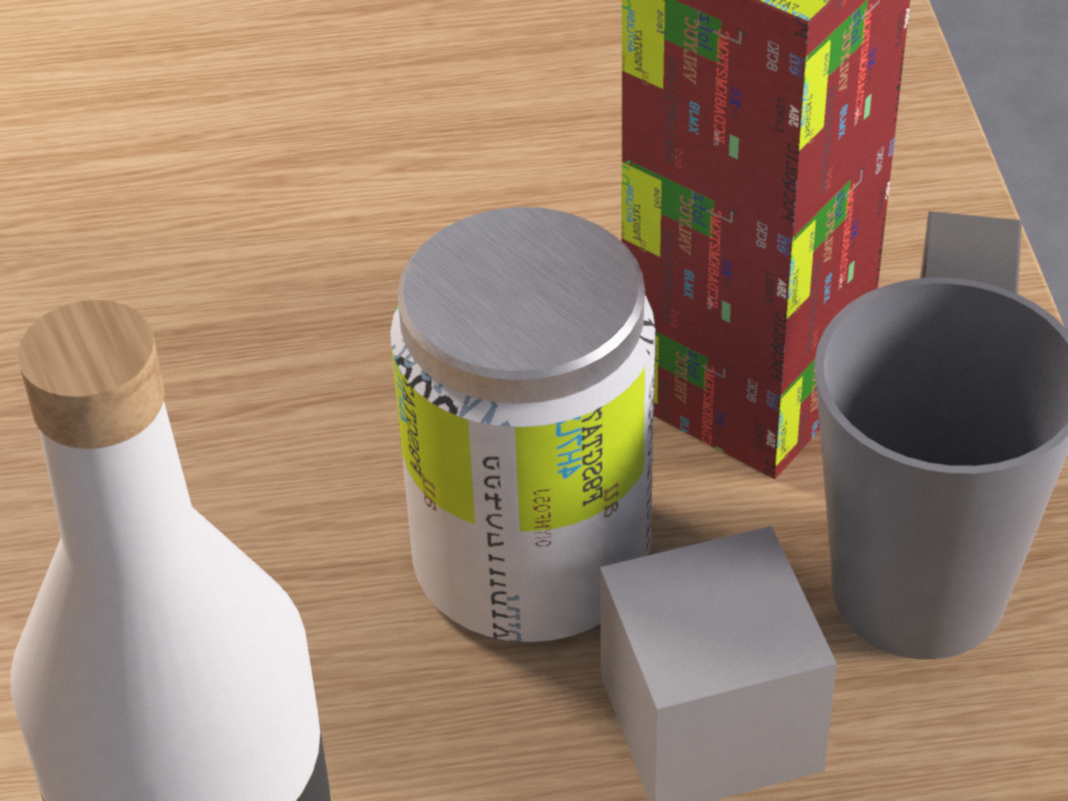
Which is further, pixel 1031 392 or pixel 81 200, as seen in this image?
pixel 81 200

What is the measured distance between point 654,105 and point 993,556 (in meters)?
0.189

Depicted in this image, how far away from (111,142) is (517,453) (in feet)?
1.154

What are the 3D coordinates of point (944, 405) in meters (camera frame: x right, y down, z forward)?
(0.144, 0.002, 0.830)

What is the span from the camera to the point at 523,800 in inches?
31.29

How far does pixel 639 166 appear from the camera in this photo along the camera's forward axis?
82.6 centimetres

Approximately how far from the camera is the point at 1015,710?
81.5cm

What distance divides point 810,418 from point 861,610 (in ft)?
0.313

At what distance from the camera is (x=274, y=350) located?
94.4 centimetres

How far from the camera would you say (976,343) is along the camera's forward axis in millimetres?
810

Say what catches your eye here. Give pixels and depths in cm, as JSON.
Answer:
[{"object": "jar", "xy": [524, 418], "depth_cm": 75.1}, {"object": "cup", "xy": [945, 406], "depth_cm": 83.1}]

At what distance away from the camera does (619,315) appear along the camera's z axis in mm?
756

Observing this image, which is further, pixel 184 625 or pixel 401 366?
pixel 401 366

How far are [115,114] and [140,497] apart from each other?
0.537 meters

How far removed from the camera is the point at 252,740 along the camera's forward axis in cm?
58.6

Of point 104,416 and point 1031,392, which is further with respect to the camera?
point 1031,392

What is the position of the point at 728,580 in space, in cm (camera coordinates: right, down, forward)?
(6.4, 6.0, 78.0)

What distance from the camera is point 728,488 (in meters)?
0.888
